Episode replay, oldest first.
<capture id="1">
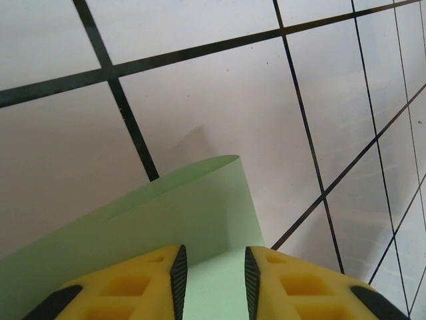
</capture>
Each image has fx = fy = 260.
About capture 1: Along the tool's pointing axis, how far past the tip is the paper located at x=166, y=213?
0.007 m.
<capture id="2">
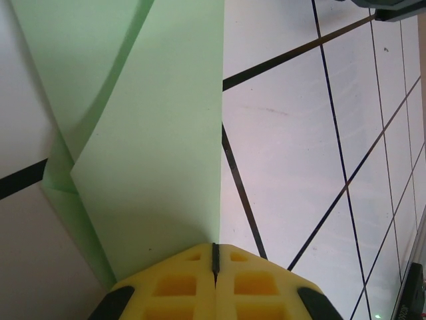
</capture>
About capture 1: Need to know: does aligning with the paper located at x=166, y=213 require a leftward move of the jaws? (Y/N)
Y.
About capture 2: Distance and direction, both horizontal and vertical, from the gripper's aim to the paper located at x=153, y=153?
Left 0.019 m and up 0.039 m.
